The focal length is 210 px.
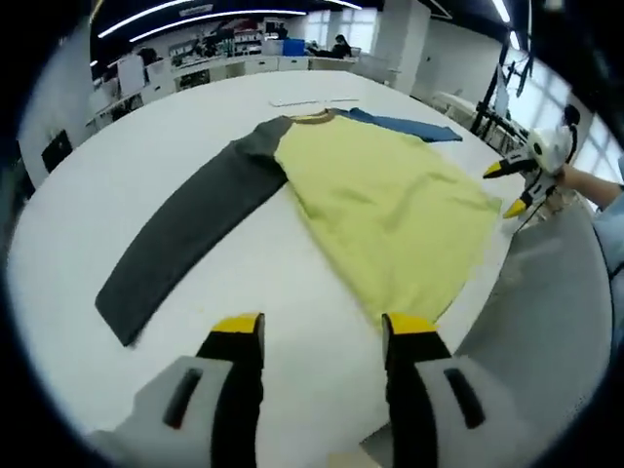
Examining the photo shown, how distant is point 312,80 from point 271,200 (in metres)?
0.733

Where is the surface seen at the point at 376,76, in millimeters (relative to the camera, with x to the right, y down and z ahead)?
(769, -2122, 2189)

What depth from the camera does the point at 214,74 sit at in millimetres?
2984

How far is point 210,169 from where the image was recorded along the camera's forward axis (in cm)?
26.1

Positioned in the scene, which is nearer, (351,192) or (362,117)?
(351,192)

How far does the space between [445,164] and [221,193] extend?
41.0cm

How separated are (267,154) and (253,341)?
0.849 ft

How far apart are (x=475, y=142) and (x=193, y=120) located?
887mm

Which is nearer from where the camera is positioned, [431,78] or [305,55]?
[305,55]

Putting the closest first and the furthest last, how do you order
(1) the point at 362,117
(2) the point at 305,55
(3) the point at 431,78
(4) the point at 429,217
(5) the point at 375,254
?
(5) the point at 375,254 < (4) the point at 429,217 < (1) the point at 362,117 < (2) the point at 305,55 < (3) the point at 431,78

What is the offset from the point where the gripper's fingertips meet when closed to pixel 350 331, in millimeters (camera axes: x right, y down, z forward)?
(29, 39, 42)

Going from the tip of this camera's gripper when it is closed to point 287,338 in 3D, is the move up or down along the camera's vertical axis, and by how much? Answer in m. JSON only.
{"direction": "down", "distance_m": 0.043}

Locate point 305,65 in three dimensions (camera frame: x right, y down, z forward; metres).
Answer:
(-0.187, -1.965, 1.881)

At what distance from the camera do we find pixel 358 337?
6.39 inches

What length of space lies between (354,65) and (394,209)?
3.043 m

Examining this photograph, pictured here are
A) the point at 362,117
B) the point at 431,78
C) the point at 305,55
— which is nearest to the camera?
the point at 362,117

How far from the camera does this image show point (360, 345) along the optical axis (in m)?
0.158

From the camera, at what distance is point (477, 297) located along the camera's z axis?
0.188 m

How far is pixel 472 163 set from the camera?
1.327 feet

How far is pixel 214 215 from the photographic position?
0.216 meters

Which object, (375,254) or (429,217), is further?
(429,217)

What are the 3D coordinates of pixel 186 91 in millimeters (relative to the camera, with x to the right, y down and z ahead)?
(-597, -616, 606)

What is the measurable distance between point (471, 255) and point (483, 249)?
0.036m

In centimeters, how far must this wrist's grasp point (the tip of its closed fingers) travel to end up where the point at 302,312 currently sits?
5.7

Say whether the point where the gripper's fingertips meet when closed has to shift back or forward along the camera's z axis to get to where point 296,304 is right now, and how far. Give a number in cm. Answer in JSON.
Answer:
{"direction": "forward", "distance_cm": 5.4}

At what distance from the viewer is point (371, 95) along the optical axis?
63.0 centimetres

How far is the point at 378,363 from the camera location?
0.147 m
